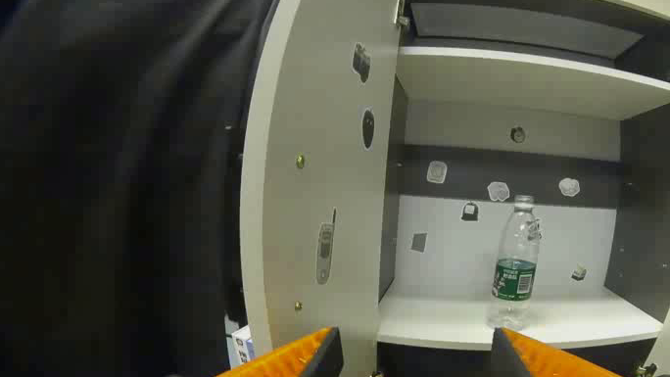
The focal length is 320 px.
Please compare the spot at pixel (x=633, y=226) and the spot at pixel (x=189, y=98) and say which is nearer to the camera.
the spot at pixel (x=633, y=226)

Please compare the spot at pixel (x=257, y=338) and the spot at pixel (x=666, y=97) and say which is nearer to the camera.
the spot at pixel (x=257, y=338)

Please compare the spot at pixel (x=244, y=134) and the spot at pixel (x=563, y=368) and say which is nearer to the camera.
the spot at pixel (x=563, y=368)

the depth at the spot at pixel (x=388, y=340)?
0.382 metres

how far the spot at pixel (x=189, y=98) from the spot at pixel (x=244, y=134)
0.199 metres

